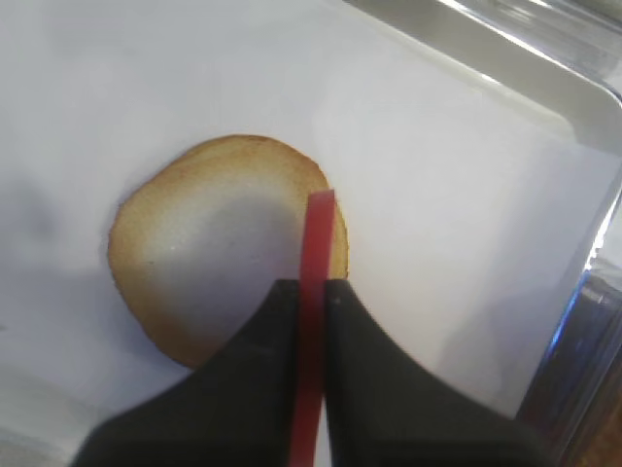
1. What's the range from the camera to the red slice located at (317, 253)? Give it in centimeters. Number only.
12.1
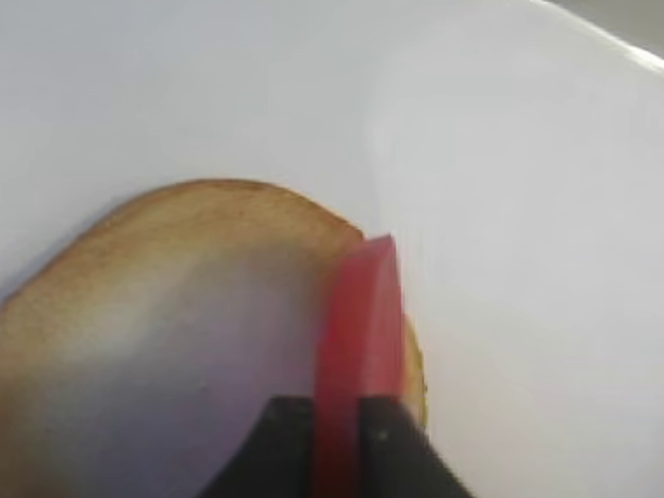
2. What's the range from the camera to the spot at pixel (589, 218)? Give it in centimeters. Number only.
20.4
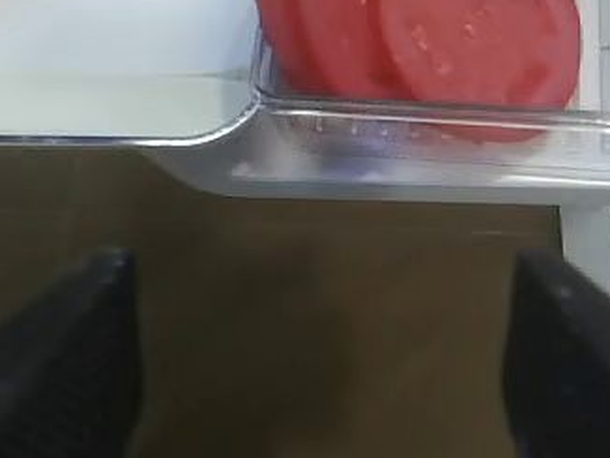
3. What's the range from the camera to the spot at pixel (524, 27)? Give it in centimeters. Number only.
30.3
